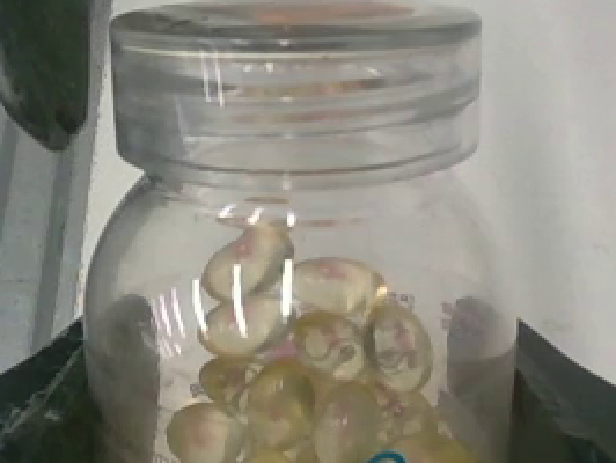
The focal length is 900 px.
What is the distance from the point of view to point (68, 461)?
0.325ft

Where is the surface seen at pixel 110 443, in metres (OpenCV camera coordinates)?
(-0.023, 0.024, 0.104)

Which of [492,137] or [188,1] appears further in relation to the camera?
[188,1]

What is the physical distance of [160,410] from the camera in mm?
94

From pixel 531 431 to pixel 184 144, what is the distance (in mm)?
50

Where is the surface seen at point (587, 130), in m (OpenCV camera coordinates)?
(0.127, -0.046, 0.407)

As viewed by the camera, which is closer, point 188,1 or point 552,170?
point 552,170

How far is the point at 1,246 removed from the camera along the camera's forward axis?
41.3 cm

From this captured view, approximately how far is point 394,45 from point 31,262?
354 millimetres

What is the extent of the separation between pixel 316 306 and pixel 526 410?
3.0cm

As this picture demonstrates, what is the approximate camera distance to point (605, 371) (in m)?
0.358

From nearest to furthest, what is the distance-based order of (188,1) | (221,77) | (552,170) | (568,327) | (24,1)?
(221,77), (24,1), (568,327), (552,170), (188,1)

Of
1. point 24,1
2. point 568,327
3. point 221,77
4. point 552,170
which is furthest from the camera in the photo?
point 552,170

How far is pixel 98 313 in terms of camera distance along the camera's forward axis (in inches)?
4.03

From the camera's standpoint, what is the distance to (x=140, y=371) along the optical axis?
0.095 meters

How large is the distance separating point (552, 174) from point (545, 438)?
12.58 inches

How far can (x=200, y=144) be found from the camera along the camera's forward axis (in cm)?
8.4

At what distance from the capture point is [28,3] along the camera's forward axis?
0.362 ft

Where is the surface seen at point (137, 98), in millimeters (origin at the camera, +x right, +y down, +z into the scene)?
(-16, -13, 87)

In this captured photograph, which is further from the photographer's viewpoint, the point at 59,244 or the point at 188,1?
the point at 188,1

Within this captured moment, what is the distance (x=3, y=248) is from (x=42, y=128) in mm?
320

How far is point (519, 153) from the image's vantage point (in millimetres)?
405

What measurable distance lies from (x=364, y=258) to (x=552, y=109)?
1.144ft
